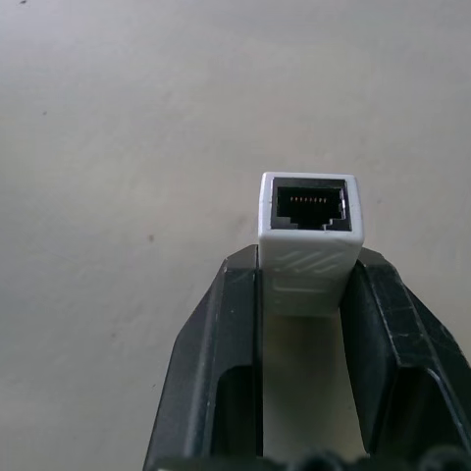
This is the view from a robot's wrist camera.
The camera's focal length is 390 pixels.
<question>Work out how long the white coupler near (308, 245) is. (Unit: centimetres)</question>
<answer>3.5</answer>
<question>Hey, how wide's the white coupler near (308, 245)? (Unit: centimetres)</question>
<answer>2.1</answer>
<question>camera to the white coupler near (308, 245) distance pls
(Unit: centimetres)</question>
<answer>7.8</answer>
